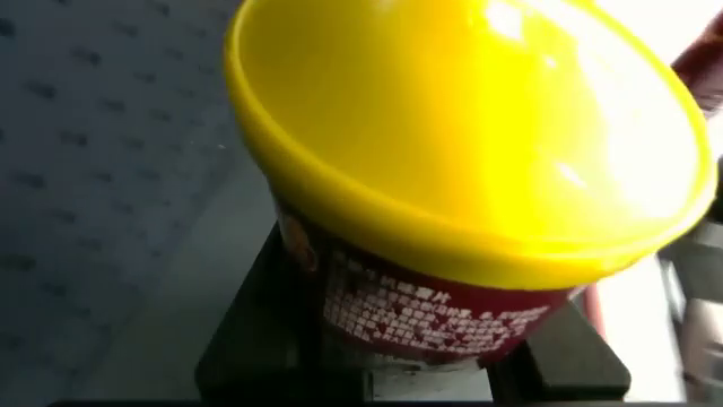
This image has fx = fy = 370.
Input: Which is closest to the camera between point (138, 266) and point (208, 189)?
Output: Point (138, 266)
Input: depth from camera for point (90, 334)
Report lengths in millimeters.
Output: Approx. 191 mm
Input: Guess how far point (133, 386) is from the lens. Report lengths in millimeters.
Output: Approx. 197 mm
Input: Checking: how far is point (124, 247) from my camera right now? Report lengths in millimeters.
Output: Approx. 203 mm
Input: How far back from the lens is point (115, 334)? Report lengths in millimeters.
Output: Approx. 208 mm
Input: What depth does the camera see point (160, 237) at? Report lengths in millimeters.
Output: Approx. 231 mm
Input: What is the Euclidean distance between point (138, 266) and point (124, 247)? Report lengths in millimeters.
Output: Approx. 19 mm
